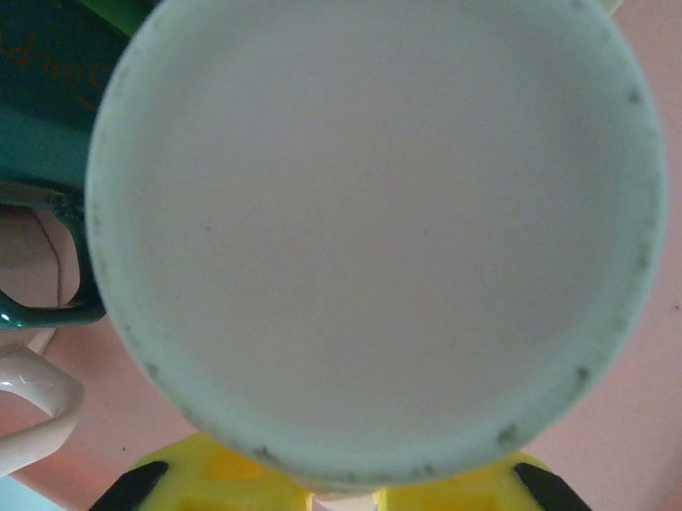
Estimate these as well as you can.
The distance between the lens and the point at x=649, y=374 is 13.0 cm.
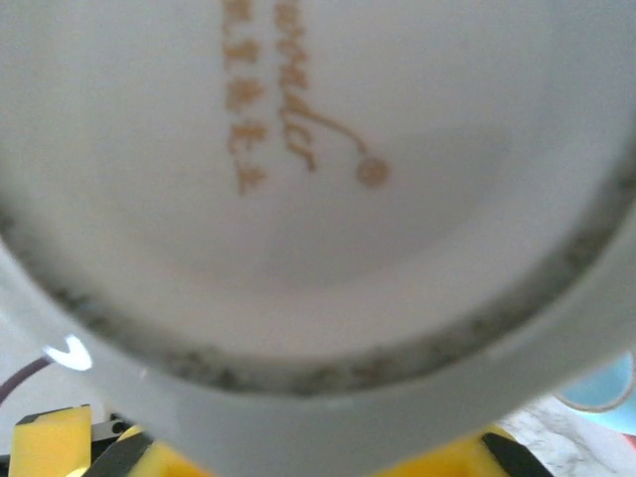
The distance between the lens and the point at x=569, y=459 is 31.6 cm.
